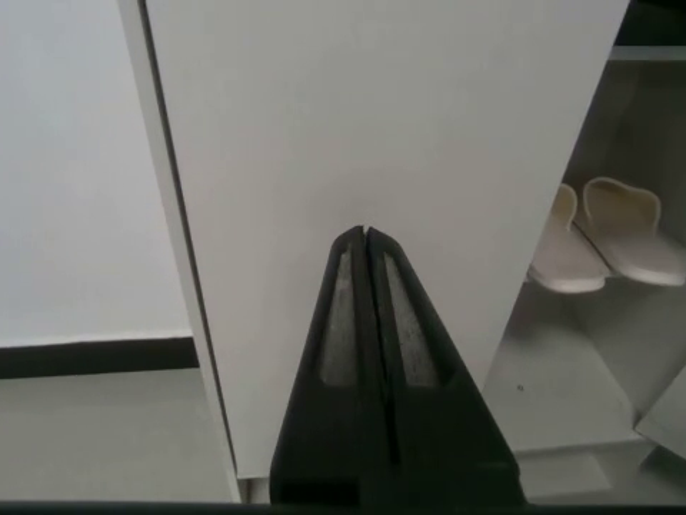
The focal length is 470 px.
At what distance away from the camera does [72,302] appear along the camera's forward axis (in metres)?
0.691

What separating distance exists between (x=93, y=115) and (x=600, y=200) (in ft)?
1.920

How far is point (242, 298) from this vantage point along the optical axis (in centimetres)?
33.1

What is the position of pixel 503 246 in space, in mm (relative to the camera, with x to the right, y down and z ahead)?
(116, -8, 345)

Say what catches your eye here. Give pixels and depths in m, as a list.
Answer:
- grey floor (42,444): 0.690 m
- white slippers (615,235): 0.512 m

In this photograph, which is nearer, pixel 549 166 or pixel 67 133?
pixel 549 166

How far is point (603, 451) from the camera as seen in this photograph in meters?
0.680

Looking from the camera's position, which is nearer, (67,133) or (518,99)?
(518,99)

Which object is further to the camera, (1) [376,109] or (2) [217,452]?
(2) [217,452]

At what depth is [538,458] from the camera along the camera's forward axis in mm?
689

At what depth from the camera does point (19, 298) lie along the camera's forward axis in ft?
2.219

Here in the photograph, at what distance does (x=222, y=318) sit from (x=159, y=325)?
0.455 metres

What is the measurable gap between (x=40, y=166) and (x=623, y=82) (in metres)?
0.730

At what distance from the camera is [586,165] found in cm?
66.4

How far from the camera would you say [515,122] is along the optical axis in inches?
11.08

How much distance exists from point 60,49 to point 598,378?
30.41 inches

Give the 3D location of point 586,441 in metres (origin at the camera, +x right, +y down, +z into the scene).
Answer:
(0.303, 0.229, 0.590)

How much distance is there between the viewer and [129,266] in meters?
0.665
